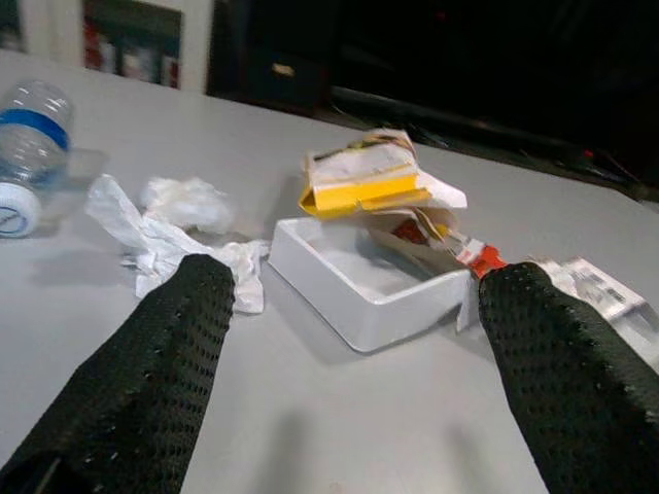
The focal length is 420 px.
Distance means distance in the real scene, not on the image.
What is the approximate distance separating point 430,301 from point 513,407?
155mm

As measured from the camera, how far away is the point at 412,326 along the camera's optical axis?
9.32 inches

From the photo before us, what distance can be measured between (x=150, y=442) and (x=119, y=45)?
123.6cm

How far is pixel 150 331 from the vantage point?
66mm

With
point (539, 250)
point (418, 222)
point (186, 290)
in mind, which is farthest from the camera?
point (539, 250)

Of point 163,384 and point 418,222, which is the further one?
point 418,222

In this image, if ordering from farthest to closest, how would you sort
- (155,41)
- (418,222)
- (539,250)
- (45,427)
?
(155,41) > (539,250) > (418,222) > (45,427)

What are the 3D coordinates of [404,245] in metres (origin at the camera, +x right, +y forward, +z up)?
(0.052, 0.283, -0.002)

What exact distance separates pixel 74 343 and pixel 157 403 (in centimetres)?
14.9

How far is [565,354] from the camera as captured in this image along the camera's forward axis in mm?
68

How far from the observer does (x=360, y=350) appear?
0.719 feet

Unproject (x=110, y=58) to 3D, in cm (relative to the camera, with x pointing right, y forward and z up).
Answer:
(-56.7, 106.3, 48.0)

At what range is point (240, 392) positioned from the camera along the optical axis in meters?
0.18

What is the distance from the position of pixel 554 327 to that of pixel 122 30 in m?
1.24

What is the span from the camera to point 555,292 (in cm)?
7.8

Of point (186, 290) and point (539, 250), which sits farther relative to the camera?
point (539, 250)

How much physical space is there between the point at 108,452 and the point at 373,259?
10.27 inches

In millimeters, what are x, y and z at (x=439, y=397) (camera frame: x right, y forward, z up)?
(56, 205, -78)

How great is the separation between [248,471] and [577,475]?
4.72 inches

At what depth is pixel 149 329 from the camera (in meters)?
0.07

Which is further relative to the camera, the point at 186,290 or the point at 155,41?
the point at 155,41

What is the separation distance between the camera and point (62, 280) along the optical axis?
0.702 ft

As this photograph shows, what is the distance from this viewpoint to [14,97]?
0.30m
